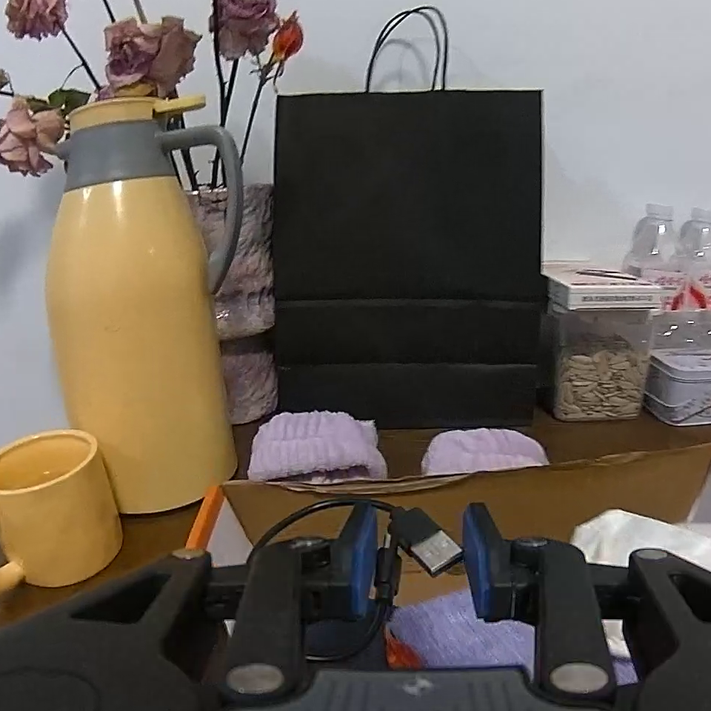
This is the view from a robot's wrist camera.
Does nudging the yellow thermos on its left side, as the camera sees it, move it farther or closer, relative to the seed jar? Return JSON.
=> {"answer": "closer"}
If the arm on the image's left takes whichever of the two is further left, which does it take, the yellow thermos or the seed jar? Return JSON.
=> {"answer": "the yellow thermos"}
Suppose the image is mirrored so that its left and right trade places. Is the tin at (697, 386) then on the right or left side? Return JSON.
=> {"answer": "left"}
Looking at this photo directly, which side of the picture is the yellow mug on, right or left? Return JSON.
=> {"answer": "left"}
